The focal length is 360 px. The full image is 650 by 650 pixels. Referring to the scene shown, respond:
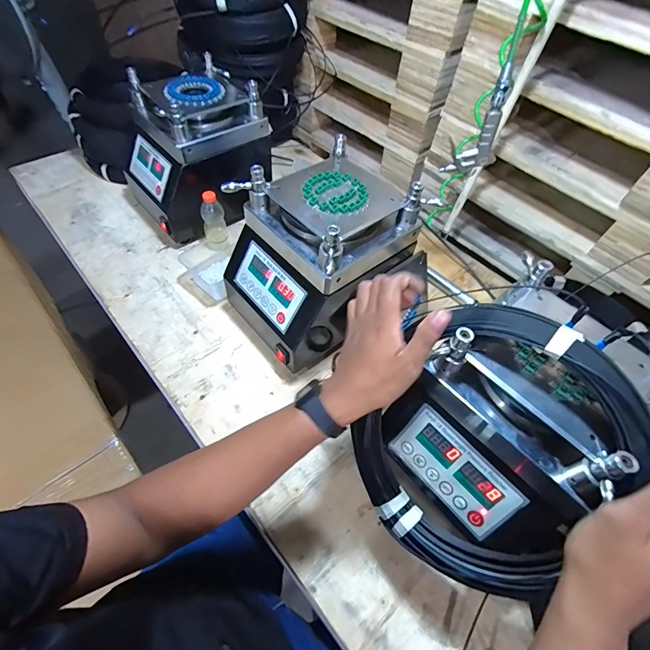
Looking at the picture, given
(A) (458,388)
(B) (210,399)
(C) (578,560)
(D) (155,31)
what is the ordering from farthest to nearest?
(D) (155,31) → (B) (210,399) → (A) (458,388) → (C) (578,560)

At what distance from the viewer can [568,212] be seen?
883 millimetres

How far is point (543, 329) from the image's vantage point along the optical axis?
14.67 inches

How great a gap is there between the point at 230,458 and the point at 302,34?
3.886 ft

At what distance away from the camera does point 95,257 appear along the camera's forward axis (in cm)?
84.1

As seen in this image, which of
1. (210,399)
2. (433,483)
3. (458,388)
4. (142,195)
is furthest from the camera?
(142,195)

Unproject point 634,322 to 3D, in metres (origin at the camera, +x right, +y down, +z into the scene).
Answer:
(0.655, -0.005, 0.771)

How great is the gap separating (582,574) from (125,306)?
0.813m

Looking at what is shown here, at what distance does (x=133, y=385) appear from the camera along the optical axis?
1415 mm

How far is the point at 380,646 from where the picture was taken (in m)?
0.468

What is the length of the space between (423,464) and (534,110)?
980mm

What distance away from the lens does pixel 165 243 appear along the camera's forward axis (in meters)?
0.889

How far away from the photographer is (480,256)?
1.036m

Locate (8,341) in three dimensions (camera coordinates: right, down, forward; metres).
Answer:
(-1.014, 0.053, 1.166)

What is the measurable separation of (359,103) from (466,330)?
3.446 ft

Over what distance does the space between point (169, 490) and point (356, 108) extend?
1223 mm

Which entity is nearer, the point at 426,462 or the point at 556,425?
the point at 556,425

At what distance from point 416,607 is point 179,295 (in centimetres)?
68.7

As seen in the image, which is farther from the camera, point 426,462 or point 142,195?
point 142,195

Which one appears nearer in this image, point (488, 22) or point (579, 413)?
point (579, 413)

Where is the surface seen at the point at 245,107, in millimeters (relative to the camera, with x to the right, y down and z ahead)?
(-170, -465, 778)

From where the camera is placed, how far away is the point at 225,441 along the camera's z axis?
386 millimetres

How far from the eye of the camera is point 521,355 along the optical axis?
41.5cm
